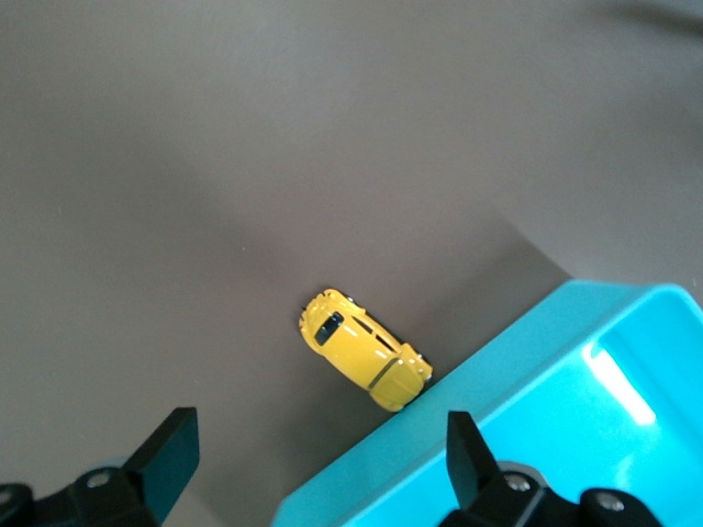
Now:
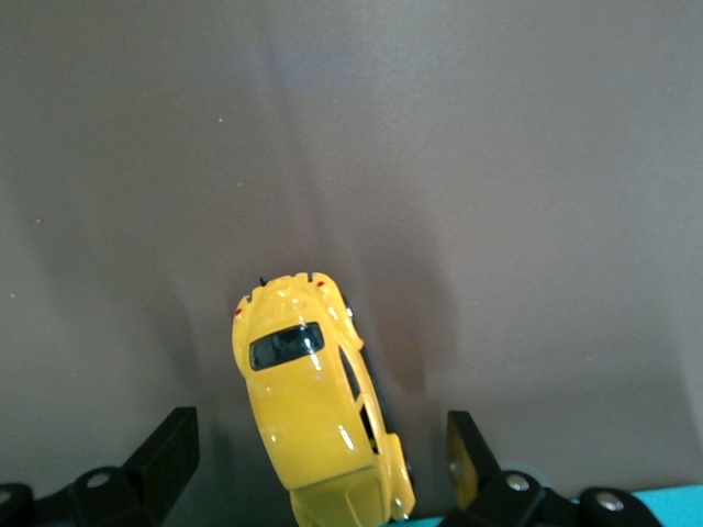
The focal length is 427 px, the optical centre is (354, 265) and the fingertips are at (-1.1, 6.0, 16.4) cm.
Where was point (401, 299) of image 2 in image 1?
[372, 279]
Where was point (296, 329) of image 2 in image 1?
[329, 319]
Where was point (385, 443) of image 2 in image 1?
[401, 348]
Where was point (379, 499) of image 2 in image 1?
[410, 372]
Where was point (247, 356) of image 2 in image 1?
[315, 342]
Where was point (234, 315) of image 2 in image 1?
[300, 329]
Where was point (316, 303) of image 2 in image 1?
[332, 303]
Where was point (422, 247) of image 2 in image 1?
[367, 250]
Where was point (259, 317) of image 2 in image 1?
[311, 324]
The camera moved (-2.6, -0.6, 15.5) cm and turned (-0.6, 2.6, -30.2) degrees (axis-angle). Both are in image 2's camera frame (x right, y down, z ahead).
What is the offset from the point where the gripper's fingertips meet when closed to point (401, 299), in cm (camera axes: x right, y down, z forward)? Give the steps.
In image 1: (372, 279)
Lens distortion: small
Corrected for the turn = (372, 279) rotated by (0.6, -2.6, 30.2) degrees = (345, 277)
Shift in x = 345 - 401 = -56 px
Pixels from centre = 345 - 354 = -9 px
Depth = (focal length · move right - pixels from centre · move ahead) / shift = (427 · (-2.6) - (-9) · 15.5) / (-56) = (-1110.2 - (-139.5)) / (-56) = -970.7 / (-56) = 17.3 cm
Right of the camera = (x - centre x) · depth / focal length = (401 - 354) · 17.3 / 427 = 1.9 cm
Down from the camera = (y - centre y) · depth / focal length = (299 - 265) · 17.3 / 427 = 1.4 cm
From the fingertips = (right, down, depth) - fingertips = (1.9, 1.4, 17.3) - (-1.1, 6.0, 16.4) = (3.0, -4.6, 0.9) cm
Would the fingertips close on that exact spot? no
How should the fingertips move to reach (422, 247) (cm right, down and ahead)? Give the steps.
In image 1: (367, 250)
Lens distortion: small
Corrected for the turn = (367, 250) rotated by (0.6, -2.6, 30.2) degrees = (355, 249)
Shift in x = 355 - 422 = -67 px
Pixels from centre = 355 - 354 = 1 px
Depth = (focal length · move right - pixels from centre · move ahead) / shift = (427 · (-2.6) - 1 · 15.5) / (-67) = (-1110.2 - 15.5) / (-67) = -1125.7 / (-67) = 16.8 cm
Right of the camera = (x - centre x) · depth / focal length = (422 - 354) · 16.8 / 427 = 2.7 cm
Down from the camera = (y - centre y) · depth / focal length = (247 - 265) · 16.8 / 427 = -0.7 cm
From the fingertips = (right, down, depth) - fingertips = (2.7, -0.7, 16.8) - (-1.1, 6.0, 16.4) = (3.8, -6.7, 0.4) cm
Would the fingertips close on that exact spot? no
